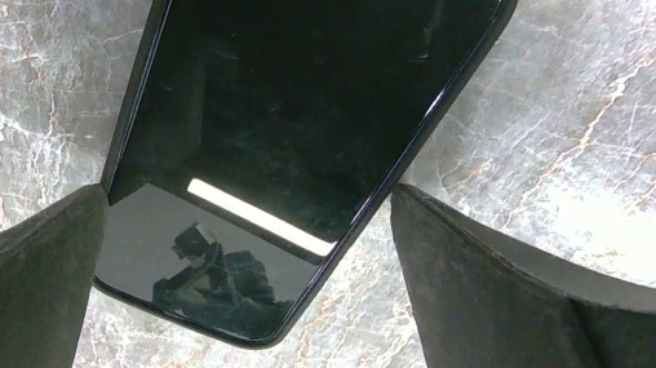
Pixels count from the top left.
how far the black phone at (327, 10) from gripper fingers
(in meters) Approx. 0.059 meters
